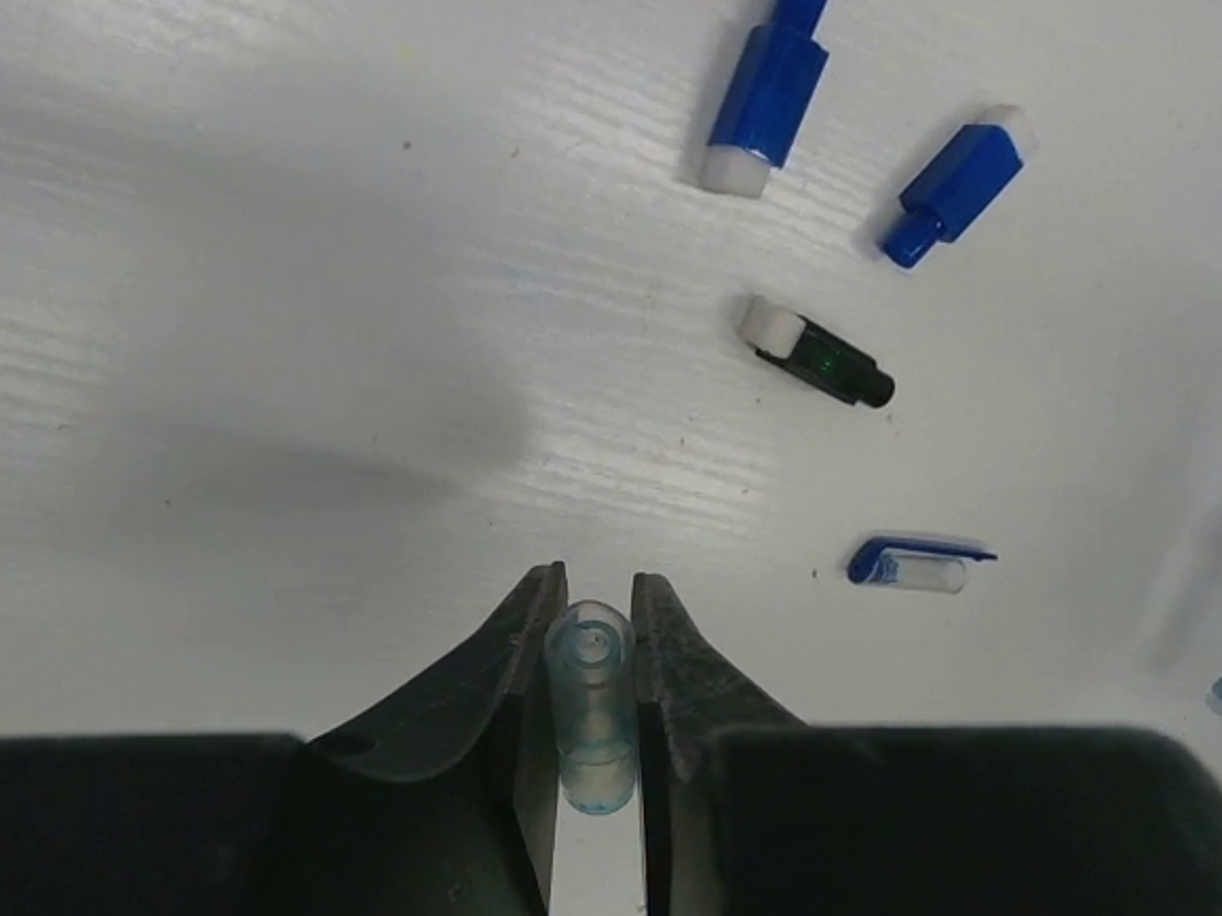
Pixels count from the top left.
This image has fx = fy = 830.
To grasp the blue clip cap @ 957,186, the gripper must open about 15 mm.
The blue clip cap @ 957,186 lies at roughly 176 mm from the camera.
